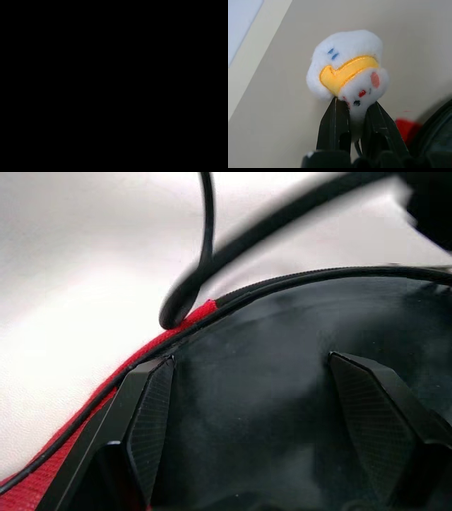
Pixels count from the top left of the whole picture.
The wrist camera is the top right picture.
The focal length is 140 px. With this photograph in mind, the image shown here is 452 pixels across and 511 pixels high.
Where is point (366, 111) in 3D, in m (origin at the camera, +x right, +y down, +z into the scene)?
(0.014, 0.014, 0.070)

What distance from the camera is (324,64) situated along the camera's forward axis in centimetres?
8.3

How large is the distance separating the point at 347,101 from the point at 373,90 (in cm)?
1.4

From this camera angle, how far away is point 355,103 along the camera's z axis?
69mm

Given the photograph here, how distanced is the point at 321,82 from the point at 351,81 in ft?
0.078

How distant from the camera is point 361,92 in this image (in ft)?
0.224

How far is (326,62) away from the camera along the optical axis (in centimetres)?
8.1

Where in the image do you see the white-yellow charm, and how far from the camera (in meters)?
[347, 70], 0.073 meters

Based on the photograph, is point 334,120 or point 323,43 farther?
point 323,43

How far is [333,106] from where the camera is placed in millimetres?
71

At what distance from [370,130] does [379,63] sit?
0.042 meters

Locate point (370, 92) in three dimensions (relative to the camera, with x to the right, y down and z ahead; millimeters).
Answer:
(15, 4, 70)

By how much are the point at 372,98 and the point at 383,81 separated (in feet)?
0.041

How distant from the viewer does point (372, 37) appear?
8.5 cm

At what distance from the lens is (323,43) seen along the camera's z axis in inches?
3.44

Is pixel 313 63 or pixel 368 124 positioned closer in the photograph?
pixel 368 124

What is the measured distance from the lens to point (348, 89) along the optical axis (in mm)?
68

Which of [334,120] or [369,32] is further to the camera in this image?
[369,32]
